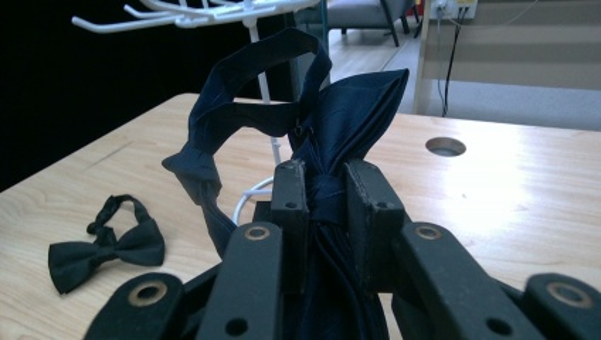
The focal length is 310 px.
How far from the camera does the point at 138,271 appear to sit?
29.2 centimetres

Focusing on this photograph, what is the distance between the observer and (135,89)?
123.8cm

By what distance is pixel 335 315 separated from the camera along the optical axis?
0.090 metres

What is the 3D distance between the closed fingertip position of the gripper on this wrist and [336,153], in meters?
0.013

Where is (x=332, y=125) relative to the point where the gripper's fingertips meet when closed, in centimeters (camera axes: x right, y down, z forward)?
(0.4, -2.4, 0.7)

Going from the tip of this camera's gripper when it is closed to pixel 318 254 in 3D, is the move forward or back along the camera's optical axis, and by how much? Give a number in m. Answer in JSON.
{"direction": "back", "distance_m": 0.021}

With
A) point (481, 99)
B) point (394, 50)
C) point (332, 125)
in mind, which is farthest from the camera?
point (394, 50)

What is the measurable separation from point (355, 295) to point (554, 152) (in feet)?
1.360

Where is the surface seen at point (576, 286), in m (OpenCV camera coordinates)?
(0.050, 0.021, 0.055)

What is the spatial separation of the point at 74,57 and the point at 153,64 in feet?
1.045

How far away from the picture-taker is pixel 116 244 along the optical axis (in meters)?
0.291

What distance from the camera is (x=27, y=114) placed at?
3.006 ft

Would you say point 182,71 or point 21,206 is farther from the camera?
point 182,71

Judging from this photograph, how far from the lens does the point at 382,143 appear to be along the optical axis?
0.429m

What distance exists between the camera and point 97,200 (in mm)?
391

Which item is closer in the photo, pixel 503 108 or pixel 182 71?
pixel 182 71

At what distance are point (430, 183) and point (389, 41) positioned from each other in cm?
322.4

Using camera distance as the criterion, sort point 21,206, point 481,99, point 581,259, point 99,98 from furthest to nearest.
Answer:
point 481,99, point 99,98, point 21,206, point 581,259

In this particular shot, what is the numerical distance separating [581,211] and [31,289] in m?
0.527

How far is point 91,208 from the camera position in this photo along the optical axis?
1.240 feet

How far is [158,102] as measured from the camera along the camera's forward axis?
4.435 feet

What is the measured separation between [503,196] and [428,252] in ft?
1.047

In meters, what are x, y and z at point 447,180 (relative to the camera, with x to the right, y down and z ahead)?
(0.168, 0.012, 0.350)

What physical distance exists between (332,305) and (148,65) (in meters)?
1.426

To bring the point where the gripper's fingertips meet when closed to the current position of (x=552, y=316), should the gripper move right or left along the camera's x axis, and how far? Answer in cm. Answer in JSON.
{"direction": "right", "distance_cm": 3.3}

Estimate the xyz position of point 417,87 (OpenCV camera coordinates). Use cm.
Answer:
(56.6, -39.8, 147.9)
